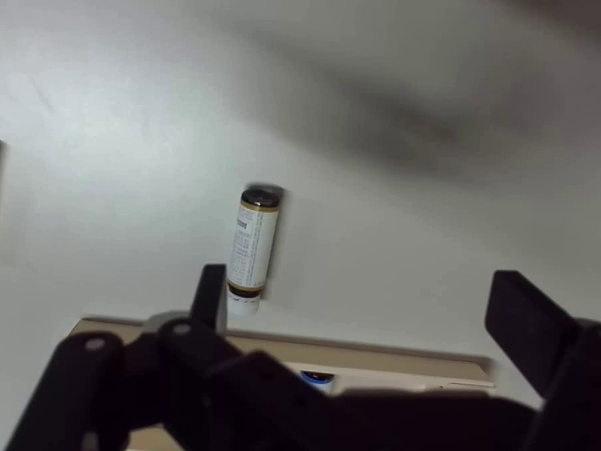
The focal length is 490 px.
Question: Work out which of point (351, 338) and point (512, 96) is closer to the camera. Reply in plain English.
Answer: Point (512, 96) is in front.

Question: I'm wondering how far point (351, 338) is from point (566, 156). Report lengths in inches. Reply in plain English.
Answer: My estimate is 7.0 inches.

Question: Checking: how far is point (424, 378) from my camera right now? Report lengths in inches. Reply in plain English.
Answer: 13.5 inches.

Question: Camera-to-point (566, 156) range? Report lengths in inches. Reply in plain English.
Answer: About 12.2 inches.

Question: please estimate depth for point (110, 369)
Report lengths in inches. Reply in plain English.
Answer: I'd estimate 3.8 inches.

Question: Work out how far point (445, 78) is from the camera's viewpoint. Report lengths in inches. Reply in plain English.
Answer: It's roughly 11.3 inches from the lens.

Question: please estimate depth for point (426, 183)
Report lengths in inches. Reply in plain English.
Answer: Around 12.1 inches.

Question: Let me check the distance from point (512, 96) to point (445, 78). Report lengths in inches. Reply in plain English.
Answer: Straight line: 1.6 inches.

